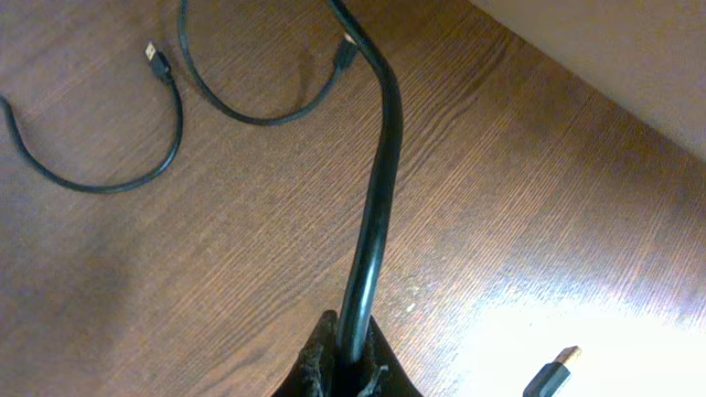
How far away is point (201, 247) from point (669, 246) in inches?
15.46

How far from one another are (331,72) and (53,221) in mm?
261

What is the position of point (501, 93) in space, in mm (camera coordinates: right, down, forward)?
(145, -100, 341)

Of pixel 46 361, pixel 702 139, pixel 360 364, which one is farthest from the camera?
pixel 702 139

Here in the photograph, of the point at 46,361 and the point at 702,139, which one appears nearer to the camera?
the point at 46,361

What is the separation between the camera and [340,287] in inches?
10.89

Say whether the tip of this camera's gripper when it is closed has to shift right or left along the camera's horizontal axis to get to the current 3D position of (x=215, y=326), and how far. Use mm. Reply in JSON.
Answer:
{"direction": "left", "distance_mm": 98}

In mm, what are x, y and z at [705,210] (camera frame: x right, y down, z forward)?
(319, 11, 319)

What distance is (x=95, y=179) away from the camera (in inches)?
11.41

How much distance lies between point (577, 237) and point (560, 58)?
7.09 inches

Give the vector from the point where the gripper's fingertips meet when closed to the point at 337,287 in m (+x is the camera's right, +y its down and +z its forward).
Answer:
(-0.010, 0.035, 0.182)

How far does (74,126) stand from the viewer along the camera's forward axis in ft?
0.994

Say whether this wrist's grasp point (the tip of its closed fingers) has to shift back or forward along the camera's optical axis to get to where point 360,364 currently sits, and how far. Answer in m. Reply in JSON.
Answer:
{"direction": "back", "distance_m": 0.024}

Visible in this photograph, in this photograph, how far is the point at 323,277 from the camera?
0.278 metres

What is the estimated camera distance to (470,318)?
0.277 metres

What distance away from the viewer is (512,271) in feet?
0.950

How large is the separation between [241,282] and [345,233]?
89 millimetres

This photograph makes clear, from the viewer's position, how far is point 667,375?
0.274 meters

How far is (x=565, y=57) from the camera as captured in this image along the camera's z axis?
351mm

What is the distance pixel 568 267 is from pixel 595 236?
3.9 centimetres

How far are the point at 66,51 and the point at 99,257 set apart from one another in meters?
0.199

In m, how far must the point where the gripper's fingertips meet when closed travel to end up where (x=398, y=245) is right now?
0.199

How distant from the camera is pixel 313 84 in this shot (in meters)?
0.330

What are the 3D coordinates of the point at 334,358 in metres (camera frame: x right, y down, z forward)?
(-0.003, 0.033, 0.073)

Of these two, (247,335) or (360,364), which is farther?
(247,335)

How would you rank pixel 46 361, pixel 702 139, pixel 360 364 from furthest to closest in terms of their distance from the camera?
pixel 702 139
pixel 46 361
pixel 360 364
